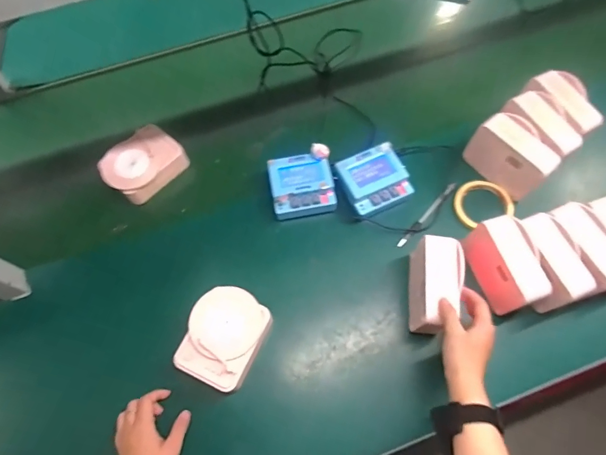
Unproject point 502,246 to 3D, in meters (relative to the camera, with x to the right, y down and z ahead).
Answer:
(0.277, 0.026, 0.557)

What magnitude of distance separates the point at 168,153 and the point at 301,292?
1.106ft

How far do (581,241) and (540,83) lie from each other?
270 millimetres

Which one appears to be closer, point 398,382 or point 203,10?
point 398,382

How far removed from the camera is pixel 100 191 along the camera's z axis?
2.558ft

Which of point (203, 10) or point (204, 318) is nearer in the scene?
point (204, 318)

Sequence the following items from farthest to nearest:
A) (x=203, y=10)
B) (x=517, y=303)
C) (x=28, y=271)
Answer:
1. (x=203, y=10)
2. (x=28, y=271)
3. (x=517, y=303)

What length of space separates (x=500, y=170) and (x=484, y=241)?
161 millimetres

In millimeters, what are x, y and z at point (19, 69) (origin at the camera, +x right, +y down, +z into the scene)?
(-583, -325, 827)

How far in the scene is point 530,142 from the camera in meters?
0.62

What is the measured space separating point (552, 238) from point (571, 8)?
68.8 cm

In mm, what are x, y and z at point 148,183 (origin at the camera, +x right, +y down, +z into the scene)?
(-270, -76, 701)

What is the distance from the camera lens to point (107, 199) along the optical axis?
783 mm

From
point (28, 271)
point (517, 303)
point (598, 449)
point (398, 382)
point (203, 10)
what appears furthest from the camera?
point (598, 449)

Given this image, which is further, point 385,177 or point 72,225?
point 72,225

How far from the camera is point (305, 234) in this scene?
2.243 feet

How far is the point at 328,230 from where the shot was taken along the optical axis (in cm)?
68.2

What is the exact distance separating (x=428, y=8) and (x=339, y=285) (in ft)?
2.39

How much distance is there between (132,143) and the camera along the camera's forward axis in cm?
71.2

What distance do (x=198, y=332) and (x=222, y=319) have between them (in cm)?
3.8

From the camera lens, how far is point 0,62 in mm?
858

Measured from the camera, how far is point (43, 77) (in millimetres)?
824

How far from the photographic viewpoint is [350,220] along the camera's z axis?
2.226 ft
